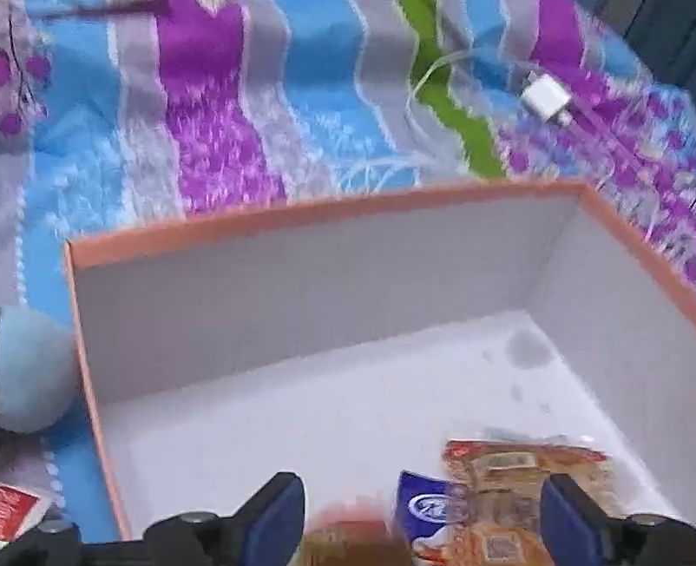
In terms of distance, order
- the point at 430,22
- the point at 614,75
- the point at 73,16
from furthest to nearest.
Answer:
1. the point at 614,75
2. the point at 430,22
3. the point at 73,16

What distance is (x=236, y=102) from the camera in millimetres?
565

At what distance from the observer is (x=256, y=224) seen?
1.005 feet

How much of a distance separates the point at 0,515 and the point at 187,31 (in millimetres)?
414

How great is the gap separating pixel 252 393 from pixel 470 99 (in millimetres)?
431

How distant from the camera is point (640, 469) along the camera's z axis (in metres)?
0.373

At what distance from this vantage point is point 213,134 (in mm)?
524

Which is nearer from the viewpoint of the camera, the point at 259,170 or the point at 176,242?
the point at 176,242

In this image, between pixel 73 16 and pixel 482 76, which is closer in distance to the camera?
pixel 73 16

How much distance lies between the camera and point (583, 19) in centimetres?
73.8

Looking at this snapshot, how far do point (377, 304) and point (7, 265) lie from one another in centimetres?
23.6

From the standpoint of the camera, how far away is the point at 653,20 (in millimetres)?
2060

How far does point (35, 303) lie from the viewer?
14.32 inches

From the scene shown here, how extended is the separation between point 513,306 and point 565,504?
34.0cm

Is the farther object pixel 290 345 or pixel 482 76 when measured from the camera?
pixel 482 76

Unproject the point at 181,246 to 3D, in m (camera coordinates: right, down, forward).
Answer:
(-0.076, -0.018, 0.291)

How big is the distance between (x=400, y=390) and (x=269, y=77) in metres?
0.328

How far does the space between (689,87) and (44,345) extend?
2.291 m

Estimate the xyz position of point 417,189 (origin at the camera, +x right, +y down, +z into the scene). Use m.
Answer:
(0.036, -0.050, 0.341)

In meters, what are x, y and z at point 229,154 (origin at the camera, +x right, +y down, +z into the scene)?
(-0.095, -0.102, 0.505)

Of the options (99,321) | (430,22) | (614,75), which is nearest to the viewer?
(99,321)

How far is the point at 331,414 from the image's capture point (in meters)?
0.370

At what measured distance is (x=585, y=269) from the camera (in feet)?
1.316
